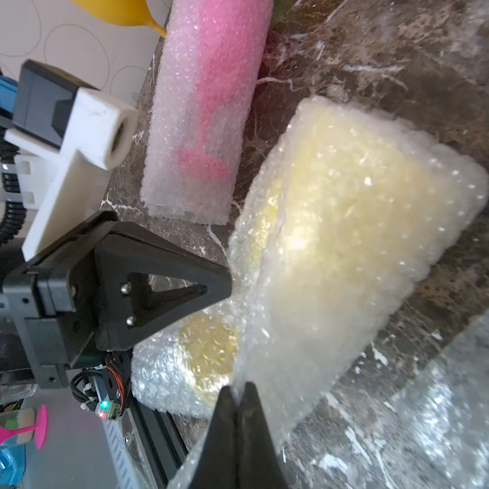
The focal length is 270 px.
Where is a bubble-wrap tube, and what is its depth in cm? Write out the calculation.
Location: (208, 96)
Edge pixels: (153, 96), (247, 115)
Apparent size = sqrt((247 - 153)^2 + (115 - 96)^2) = 96 px
True size ≈ 8.9 cm
Distance from the camera = focal length * true size / apparent size = 270 * 8.9 / 96 = 25.0 cm
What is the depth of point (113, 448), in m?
0.360
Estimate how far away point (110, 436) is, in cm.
37.0
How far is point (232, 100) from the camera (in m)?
0.252
